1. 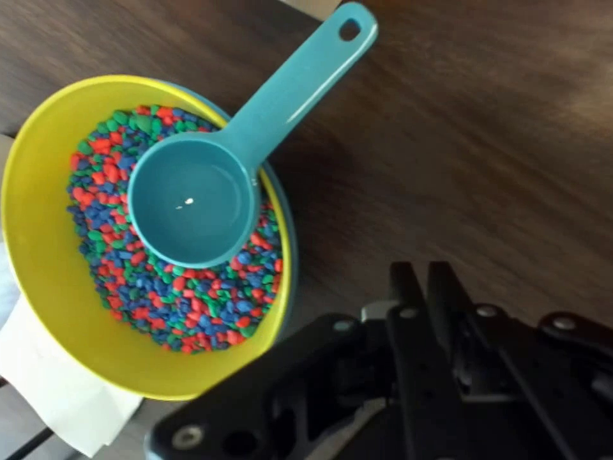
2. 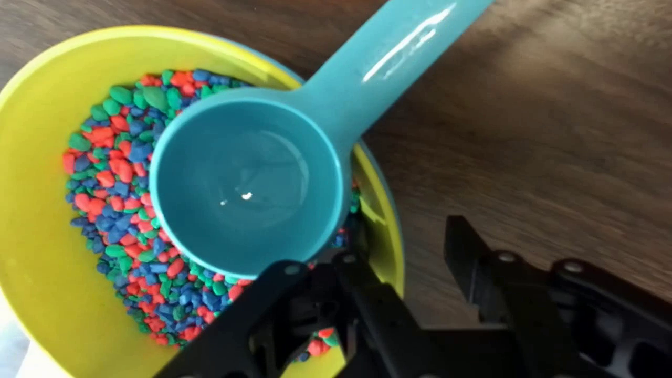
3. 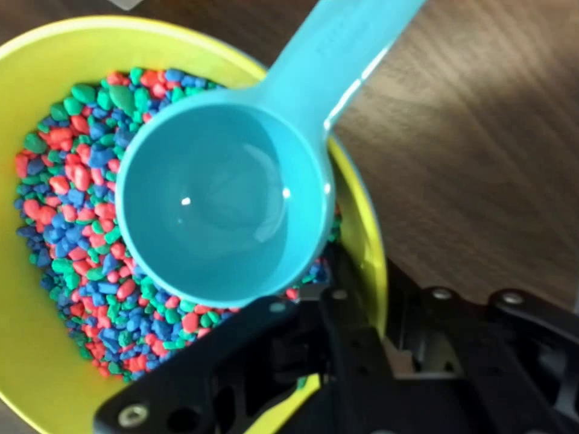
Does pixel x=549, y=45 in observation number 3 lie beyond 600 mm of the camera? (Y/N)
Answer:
N
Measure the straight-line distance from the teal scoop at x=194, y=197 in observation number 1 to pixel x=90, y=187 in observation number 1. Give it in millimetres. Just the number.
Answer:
86
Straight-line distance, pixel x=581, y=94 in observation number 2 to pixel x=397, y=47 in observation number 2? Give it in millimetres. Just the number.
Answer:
100
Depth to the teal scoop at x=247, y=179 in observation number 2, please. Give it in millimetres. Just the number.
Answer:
161
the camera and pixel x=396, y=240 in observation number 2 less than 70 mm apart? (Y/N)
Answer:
N
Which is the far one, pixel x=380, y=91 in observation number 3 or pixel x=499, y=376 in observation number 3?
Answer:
pixel x=380, y=91 in observation number 3
